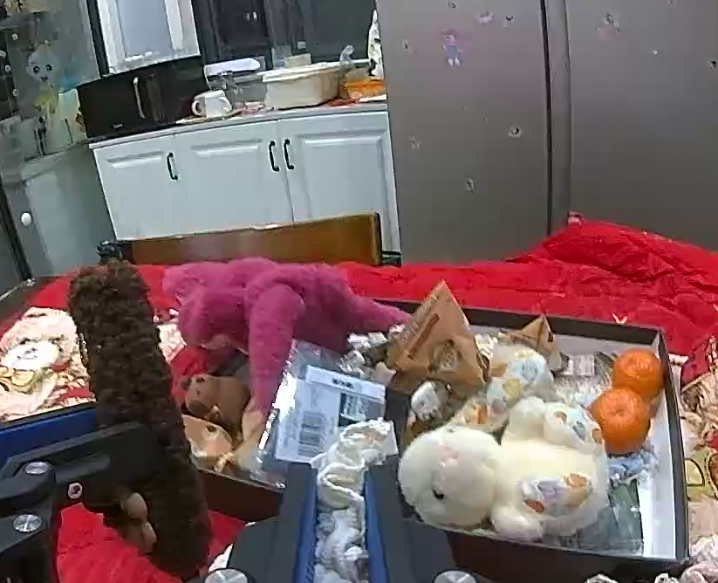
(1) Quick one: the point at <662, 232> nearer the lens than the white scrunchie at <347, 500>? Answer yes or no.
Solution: no
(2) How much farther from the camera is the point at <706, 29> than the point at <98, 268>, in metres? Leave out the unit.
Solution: 0.74
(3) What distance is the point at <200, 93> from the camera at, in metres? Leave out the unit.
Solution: 2.03
